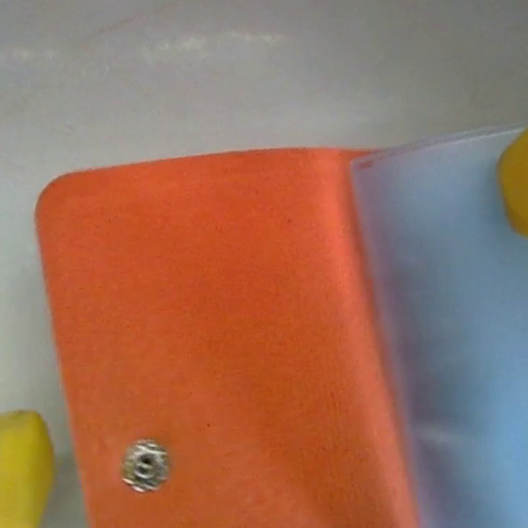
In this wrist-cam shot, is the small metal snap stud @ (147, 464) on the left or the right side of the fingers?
I'm going with left.
